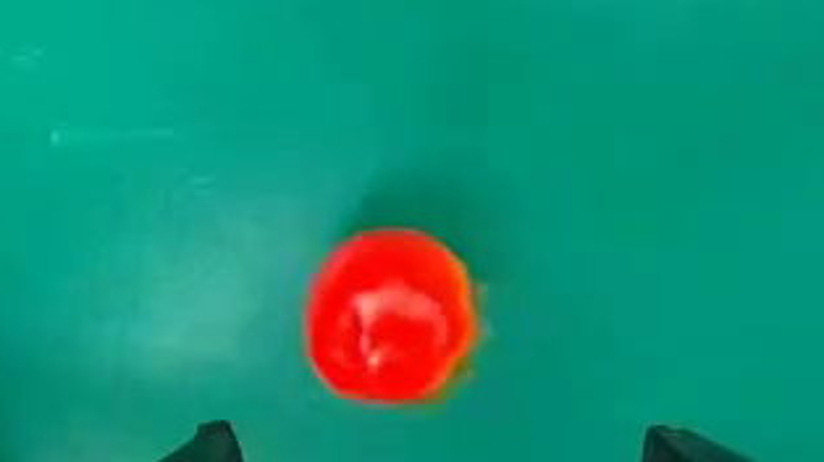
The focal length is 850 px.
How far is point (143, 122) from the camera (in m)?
0.16
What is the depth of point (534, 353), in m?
0.18
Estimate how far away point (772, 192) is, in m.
0.16
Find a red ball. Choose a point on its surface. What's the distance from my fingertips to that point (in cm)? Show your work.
Where the fingertips would meet: pixel (448, 461), depth ≈ 11.0 cm
Red ball: pixel (389, 316), depth ≈ 14.6 cm
Ahead = object depth − fingertip depth = 14.6 − 11.0 = 3.6 cm
Right of the fingertips ≈ -0.7 cm
Down from the fingertips ≈ -1.8 cm
Total distance = √(ahead² + right² + down²) = √(3.6² + (-0.7)² + (-1.8)²) = 4.1 cm
